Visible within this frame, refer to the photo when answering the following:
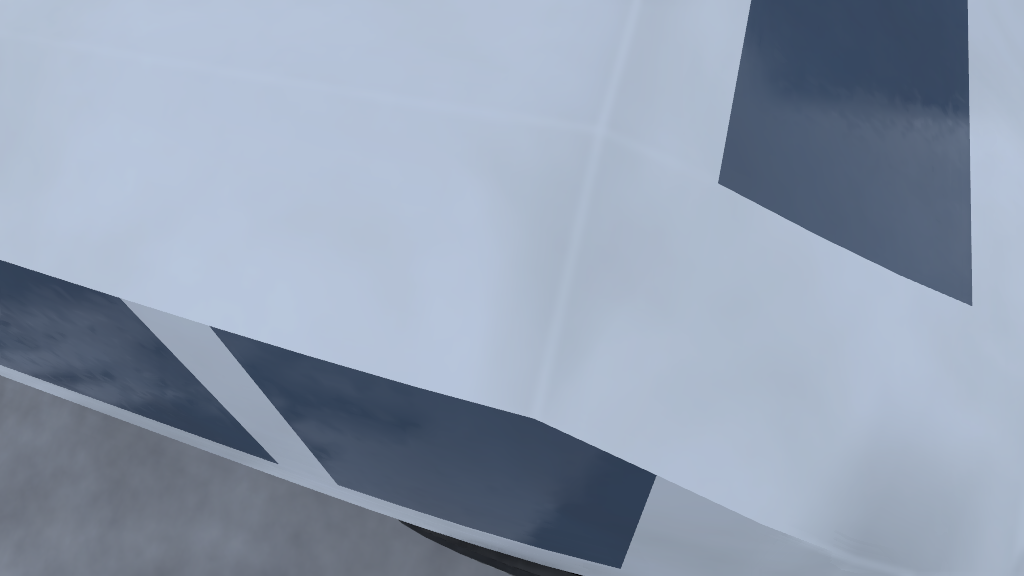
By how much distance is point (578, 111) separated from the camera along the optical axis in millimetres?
431

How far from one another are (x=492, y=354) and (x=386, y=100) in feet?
0.822

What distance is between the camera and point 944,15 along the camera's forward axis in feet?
2.284

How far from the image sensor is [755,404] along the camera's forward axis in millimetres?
464

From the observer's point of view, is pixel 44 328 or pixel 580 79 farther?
pixel 44 328

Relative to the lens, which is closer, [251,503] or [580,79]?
[580,79]

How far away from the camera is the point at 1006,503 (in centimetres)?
58.1

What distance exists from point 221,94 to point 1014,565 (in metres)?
1.008

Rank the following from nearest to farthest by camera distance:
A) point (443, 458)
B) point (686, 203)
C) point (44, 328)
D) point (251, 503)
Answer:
1. point (686, 203)
2. point (443, 458)
3. point (44, 328)
4. point (251, 503)

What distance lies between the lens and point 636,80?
44.8 centimetres

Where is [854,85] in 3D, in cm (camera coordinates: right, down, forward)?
(38.9, -23.0, 57.1)

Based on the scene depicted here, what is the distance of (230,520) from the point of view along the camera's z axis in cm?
172.5

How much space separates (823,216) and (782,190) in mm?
58

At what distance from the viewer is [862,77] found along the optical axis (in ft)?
1.905

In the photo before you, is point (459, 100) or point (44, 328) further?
point (44, 328)

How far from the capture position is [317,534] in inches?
65.09

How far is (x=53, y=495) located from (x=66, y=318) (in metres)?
1.913

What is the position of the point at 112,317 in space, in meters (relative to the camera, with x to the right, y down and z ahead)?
(-0.428, 0.032, 0.538)

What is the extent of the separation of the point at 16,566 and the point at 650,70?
2663 mm

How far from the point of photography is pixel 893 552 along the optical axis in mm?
521

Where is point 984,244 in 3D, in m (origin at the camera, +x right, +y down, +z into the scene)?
(0.575, -0.053, 0.611)

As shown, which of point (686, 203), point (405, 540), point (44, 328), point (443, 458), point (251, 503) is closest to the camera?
point (686, 203)

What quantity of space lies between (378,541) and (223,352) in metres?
1.339
